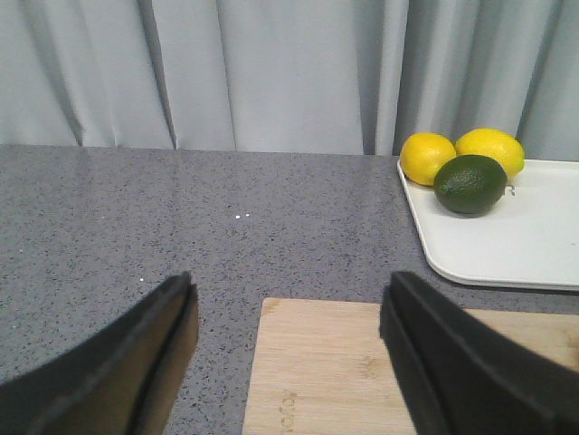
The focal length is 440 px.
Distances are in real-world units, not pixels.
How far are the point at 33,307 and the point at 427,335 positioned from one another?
378mm

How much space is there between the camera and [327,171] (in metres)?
0.605

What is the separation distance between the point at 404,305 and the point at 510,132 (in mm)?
625

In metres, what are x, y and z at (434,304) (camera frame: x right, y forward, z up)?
(0.031, 0.094, -0.023)

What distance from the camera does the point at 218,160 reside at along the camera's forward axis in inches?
24.72

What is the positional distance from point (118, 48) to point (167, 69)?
0.065 metres

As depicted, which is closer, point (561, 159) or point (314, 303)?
point (314, 303)

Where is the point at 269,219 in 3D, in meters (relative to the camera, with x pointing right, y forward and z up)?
(-0.024, 0.500, -0.025)

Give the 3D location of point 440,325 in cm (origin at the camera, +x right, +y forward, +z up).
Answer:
(2.9, 8.7, -2.5)

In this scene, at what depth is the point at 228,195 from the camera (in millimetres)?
546

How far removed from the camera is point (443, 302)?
3.78 inches

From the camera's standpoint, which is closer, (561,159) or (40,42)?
(40,42)

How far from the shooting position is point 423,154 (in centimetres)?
54.3

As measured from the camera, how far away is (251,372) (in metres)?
0.304

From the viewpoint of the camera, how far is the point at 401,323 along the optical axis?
106 millimetres

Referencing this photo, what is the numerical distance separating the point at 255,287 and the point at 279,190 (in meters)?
0.182

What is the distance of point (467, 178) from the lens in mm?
476

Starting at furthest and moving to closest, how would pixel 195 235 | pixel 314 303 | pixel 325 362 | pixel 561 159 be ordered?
pixel 561 159
pixel 195 235
pixel 314 303
pixel 325 362

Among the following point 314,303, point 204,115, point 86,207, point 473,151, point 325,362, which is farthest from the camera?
point 204,115

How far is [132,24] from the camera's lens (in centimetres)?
56.1

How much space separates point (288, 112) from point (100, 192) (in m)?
0.268

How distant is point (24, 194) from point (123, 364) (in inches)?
21.45

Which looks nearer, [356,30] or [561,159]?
[356,30]
